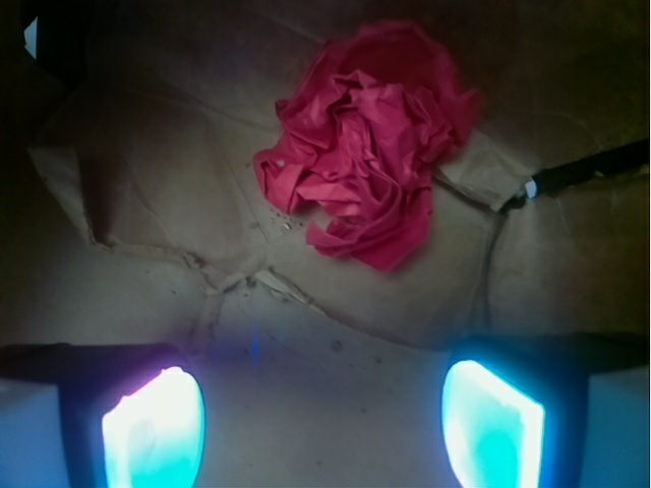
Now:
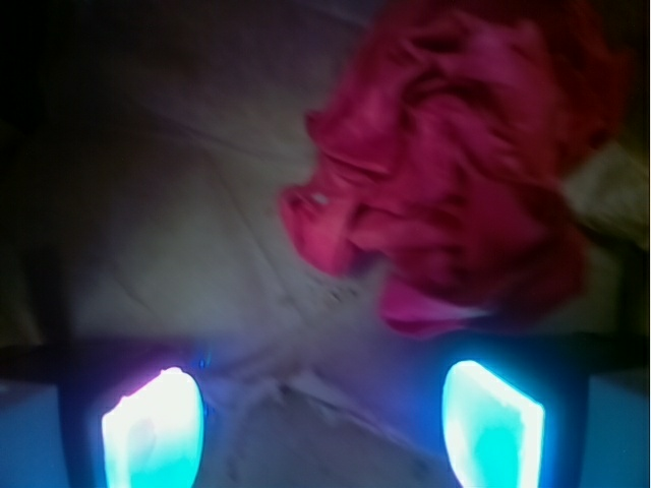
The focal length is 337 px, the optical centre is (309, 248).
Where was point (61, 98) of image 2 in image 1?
[100, 66]
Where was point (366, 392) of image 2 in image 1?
[302, 287]
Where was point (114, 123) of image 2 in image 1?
[139, 89]
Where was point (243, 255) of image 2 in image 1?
[227, 192]
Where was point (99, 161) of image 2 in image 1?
[127, 116]
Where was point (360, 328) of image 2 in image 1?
[302, 246]
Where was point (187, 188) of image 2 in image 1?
[191, 141]
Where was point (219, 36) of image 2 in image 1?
[220, 34]
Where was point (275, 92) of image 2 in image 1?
[257, 78]
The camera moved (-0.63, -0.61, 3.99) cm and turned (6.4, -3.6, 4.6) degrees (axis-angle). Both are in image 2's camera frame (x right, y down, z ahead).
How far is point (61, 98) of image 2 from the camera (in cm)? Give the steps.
Match in image 1: (100, 66)
Lens distortion: too large to triangulate
Estimated depth ~ 8.0 cm
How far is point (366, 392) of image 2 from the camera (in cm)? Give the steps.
Match in image 1: (302, 287)
Lens distortion: small
Without the rotation = (302, 287) rotated by (-6.4, 3.6, -4.6) degrees = (328, 325)
Disparity in y = 325 - 392 = -67 px
Pixels from centre = 325 - 248 = 77 px
Depth = (focal length * move down - pixels from centre * move ahead) / disparity = (337 * (-0.61) - 77 * 3.99) / (-67) = (-205.57 - 307.23) / (-67) = -512.8 / (-67) = 7.7 cm
